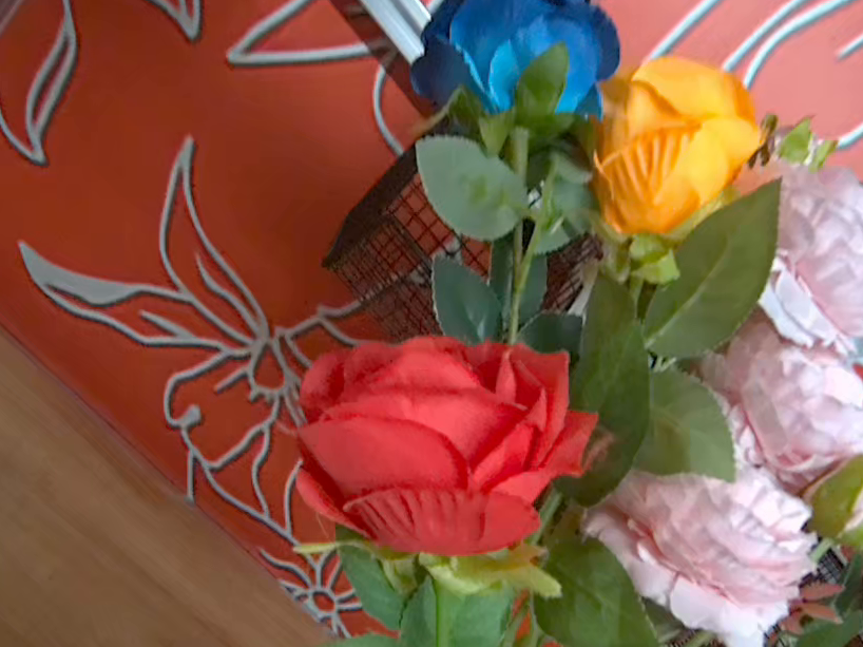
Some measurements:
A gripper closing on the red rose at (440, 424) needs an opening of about 2.8 inches.
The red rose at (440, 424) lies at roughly 6.7 inches from the camera.
